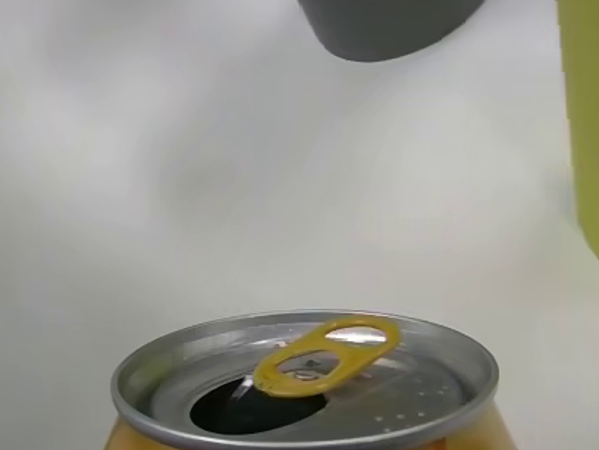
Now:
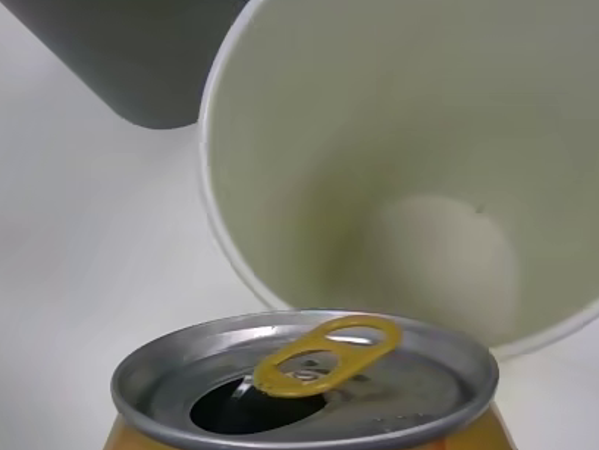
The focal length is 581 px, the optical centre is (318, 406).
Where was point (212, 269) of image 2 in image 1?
[424, 190]
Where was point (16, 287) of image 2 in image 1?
[198, 223]
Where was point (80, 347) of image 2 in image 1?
[255, 279]
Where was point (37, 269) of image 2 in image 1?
[223, 205]
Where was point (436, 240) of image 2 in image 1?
out of view
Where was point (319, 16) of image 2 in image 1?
out of view
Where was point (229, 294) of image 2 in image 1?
[444, 214]
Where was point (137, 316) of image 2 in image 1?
[326, 244]
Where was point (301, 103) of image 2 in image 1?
out of view
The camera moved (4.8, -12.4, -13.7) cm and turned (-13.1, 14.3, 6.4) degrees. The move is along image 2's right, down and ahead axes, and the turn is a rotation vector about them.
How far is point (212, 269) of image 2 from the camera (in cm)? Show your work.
Match in image 1: (424, 190)
Lens distortion: small
Corrected for the turn = (424, 190) rotated by (13.1, -14.3, -6.4) degrees = (246, 21)
Shift in y = 21 - 269 = -248 px
Pixels from centre = 21 - 406 = -385 px
Depth = (focal length × move down - pixels from centre × move ahead) / shift = (581 × (-12.4) - (-385) × (-13.7)) / (-248) = (-7204.4 - 5274.5) / (-248) = -12478.9 / (-248) = 50.3 cm
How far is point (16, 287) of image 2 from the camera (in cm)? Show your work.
Match in image 1: (198, 223)
Lens distortion: small
Corrected for the turn = (198, 223) rotated by (13.1, -14.3, -6.4) degrees = (-23, 62)
Shift in y = 62 - 287 = -225 px
Pixels from centre = 62 - 406 = -344 px
Depth = (focal length × move down - pixels from centre × move ahead) / shift = (581 × (-12.4) - (-344) × (-13.7)) / (-225) = (-7204.4 - 4712.8) / (-225) = -11917.2 / (-225) = 53.0 cm
